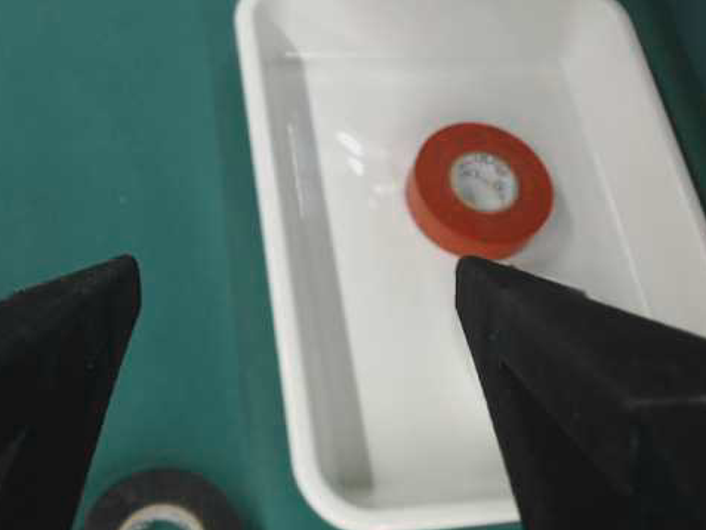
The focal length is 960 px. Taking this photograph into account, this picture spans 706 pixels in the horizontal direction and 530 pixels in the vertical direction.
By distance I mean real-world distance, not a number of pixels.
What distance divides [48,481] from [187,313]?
31.7 cm

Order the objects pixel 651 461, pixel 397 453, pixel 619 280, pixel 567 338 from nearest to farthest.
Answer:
pixel 651 461 < pixel 567 338 < pixel 397 453 < pixel 619 280

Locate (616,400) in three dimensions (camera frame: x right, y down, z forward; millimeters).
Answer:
(25, 13, 94)

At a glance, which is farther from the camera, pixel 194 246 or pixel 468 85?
pixel 468 85

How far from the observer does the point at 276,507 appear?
40.4 centimetres

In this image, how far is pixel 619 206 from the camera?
0.515m

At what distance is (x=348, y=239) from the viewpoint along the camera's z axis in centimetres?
47.3

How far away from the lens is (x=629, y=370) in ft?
0.326

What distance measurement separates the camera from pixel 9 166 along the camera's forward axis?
452mm

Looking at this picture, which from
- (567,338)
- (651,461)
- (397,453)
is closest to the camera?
(651,461)

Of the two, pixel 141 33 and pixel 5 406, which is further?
pixel 141 33

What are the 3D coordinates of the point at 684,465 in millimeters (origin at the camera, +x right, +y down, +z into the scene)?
(28, 17, 81)

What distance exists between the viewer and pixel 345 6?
504 millimetres

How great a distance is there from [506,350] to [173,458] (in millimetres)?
299

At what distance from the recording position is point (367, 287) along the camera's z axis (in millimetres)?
462

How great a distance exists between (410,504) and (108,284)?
0.945 ft

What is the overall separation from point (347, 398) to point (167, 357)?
8.2 cm

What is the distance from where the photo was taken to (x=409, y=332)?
1.497 feet

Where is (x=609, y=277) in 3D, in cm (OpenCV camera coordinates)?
(13.0, 0.6, 49.6)

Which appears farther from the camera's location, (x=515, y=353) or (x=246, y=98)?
(x=246, y=98)

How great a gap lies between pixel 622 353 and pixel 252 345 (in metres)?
0.341

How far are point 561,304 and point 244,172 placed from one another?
14.49 inches

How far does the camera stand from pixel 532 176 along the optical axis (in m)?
0.490
